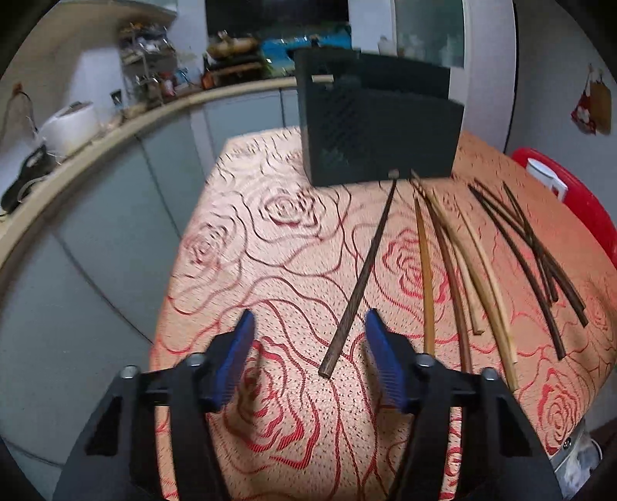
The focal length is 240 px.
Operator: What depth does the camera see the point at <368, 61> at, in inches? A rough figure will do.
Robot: 8 inches.
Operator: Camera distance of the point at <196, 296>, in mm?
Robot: 169 millimetres.
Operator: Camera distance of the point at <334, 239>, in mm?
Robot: 206 millimetres.
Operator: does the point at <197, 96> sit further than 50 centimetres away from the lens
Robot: Yes.
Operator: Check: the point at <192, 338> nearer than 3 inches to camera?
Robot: No.
